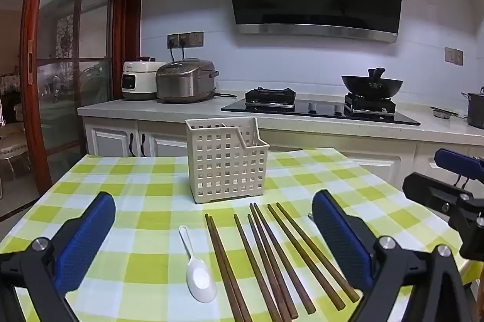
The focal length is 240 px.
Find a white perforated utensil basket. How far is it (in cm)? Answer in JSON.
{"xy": [229, 152], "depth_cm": 42.5}
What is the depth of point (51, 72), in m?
1.060
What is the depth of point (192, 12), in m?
1.401
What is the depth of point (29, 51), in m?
0.870
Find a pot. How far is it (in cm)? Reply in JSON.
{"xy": [374, 88], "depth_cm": 78.9}
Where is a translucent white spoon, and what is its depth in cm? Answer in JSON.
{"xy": [200, 282], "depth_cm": 23.4}
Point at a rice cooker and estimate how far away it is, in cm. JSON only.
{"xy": [138, 82], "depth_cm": 125.3}
